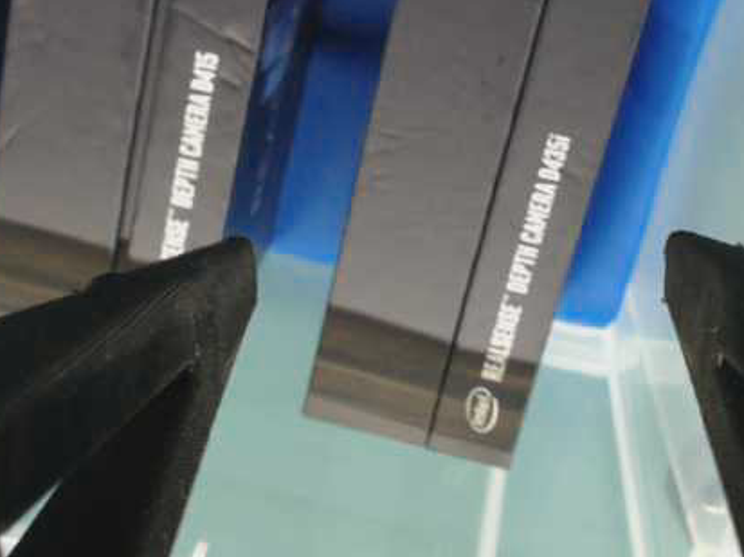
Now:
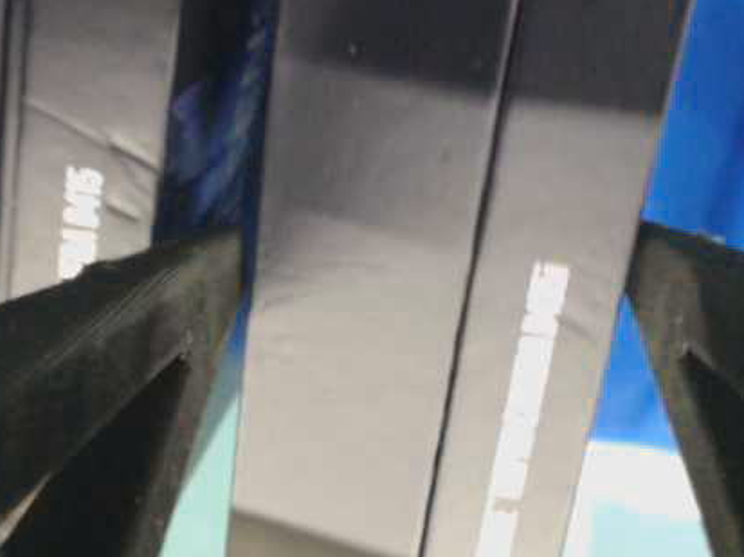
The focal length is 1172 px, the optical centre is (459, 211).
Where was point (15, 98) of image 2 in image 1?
[165, 6]
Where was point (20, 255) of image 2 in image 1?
[158, 111]
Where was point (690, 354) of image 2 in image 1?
on the gripper
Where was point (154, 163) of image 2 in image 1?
[253, 49]
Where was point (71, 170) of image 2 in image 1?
[198, 53]
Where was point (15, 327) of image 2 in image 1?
on the gripper
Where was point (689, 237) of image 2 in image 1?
on the gripper
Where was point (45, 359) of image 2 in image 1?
on the gripper
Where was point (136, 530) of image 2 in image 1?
on the gripper
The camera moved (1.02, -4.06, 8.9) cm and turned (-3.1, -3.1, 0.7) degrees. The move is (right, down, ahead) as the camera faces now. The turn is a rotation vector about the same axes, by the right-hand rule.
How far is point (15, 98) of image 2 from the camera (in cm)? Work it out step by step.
Same point in image 1: (165, 6)
Lens distortion: small
Corrected for the turn = (165, 6) rotated by (3.1, 3.1, -0.7) degrees = (226, -54)
Disparity in x = 226 - 15 = 211 px
Pixels from centre = 226 - 459 = -233 px
Depth = (focal length × move right - pixels from centre × move ahead) / disparity = (1172 × 1.02 - (-233) × 8.9) / 211 = (1195.44 - (-2073.7)) / 211 = 3269.14 / 211 = 15.5 cm
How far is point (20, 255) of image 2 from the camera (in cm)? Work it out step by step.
Same point in image 1: (158, 111)
Lens distortion: small
Corrected for the turn = (158, 111) rotated by (3.1, 3.1, -0.7) degrees = (222, 52)
Disparity in y = 52 - 255 = -203 px
Pixels from centre = 52 - 211 = -159 px
Depth = (focal length × move down - pixels from centre × move ahead) / disparity = (1172 × (-4.06) - (-159) × 8.9) / (-203) = (-4758.32 - (-1415.1)) / (-203) = -3343.22 / (-203) = 16.5 cm
